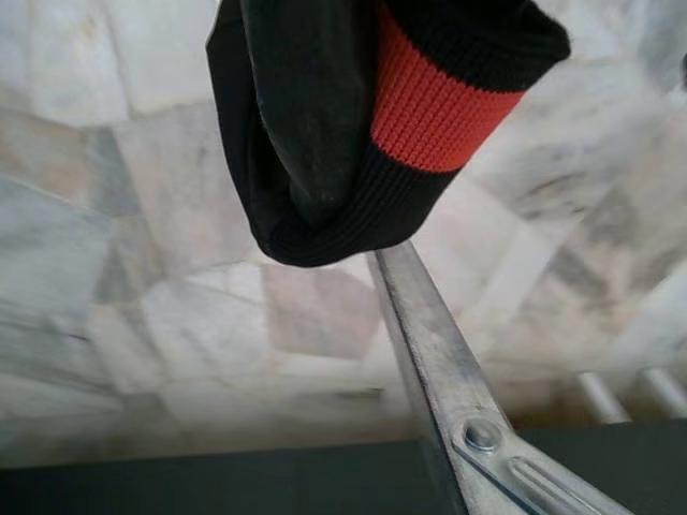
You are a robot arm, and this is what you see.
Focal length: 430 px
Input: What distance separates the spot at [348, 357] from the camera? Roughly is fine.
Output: 1015 mm
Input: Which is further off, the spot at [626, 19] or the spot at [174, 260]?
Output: the spot at [174, 260]
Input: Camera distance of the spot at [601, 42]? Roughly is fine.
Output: 681 mm
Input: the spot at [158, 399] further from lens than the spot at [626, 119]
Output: yes
